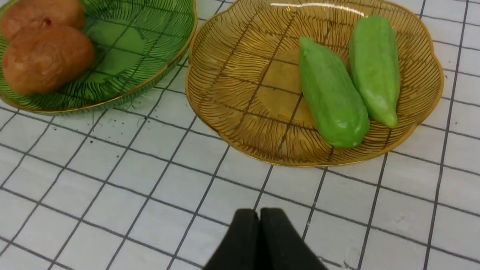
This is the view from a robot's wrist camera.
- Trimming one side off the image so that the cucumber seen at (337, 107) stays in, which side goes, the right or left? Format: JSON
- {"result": "left"}
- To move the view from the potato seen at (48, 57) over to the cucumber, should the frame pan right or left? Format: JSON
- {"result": "right"}
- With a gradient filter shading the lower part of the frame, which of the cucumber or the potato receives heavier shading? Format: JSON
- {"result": "the cucumber"}
